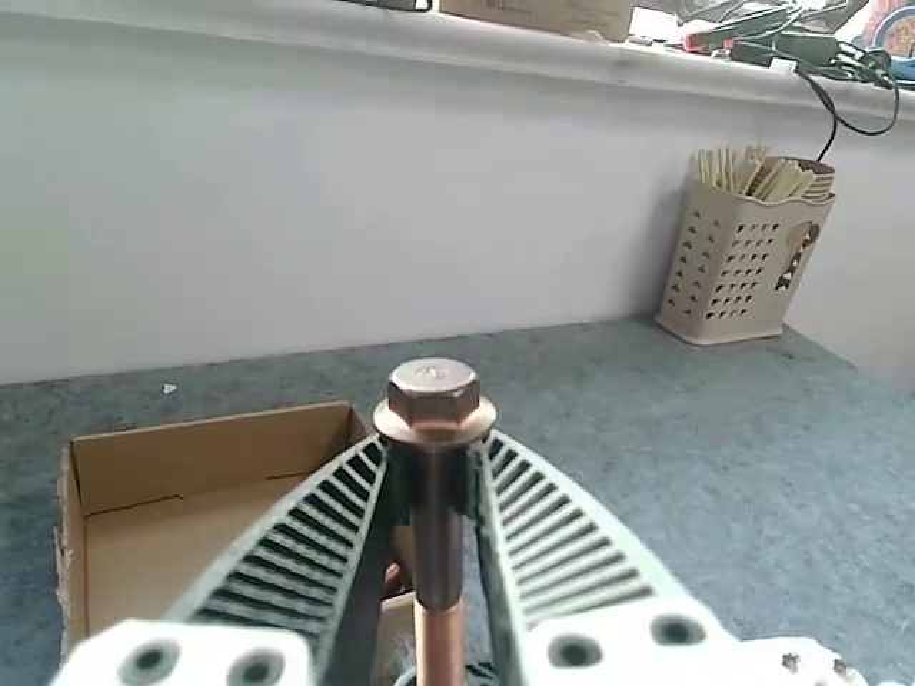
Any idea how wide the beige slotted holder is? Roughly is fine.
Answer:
138 millimeters
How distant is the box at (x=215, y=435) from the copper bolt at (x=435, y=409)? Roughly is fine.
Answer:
287 millimeters
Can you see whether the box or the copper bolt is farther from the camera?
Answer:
the box
